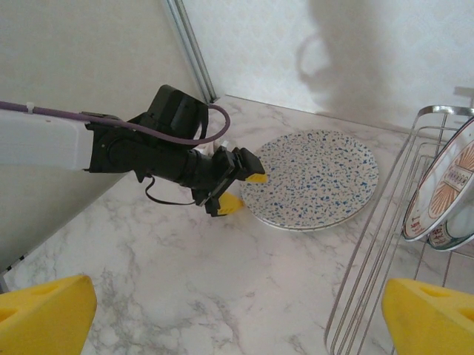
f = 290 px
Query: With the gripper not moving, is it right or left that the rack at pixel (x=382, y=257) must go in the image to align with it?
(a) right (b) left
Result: b
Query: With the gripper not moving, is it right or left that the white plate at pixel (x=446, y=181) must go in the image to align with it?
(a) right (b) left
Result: b
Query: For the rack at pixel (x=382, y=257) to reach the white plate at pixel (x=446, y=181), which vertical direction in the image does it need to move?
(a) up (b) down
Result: a
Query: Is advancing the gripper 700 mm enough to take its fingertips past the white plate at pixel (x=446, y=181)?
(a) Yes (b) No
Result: a
